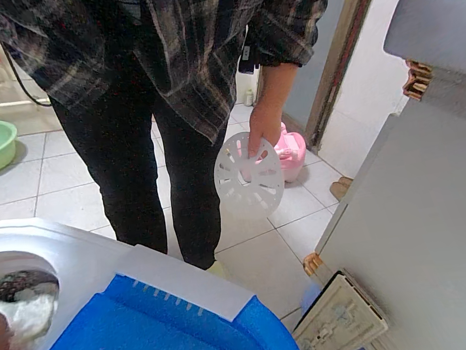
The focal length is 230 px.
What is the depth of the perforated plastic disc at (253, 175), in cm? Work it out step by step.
Edge pixels: (246, 131), (246, 219)
Real size ≈ 18.4 cm
Size in pixels = 219 - 131 = 88 px
Distance = focal length · real size / size in pixels = 230 · 18.4 / 88 = 48.1 cm
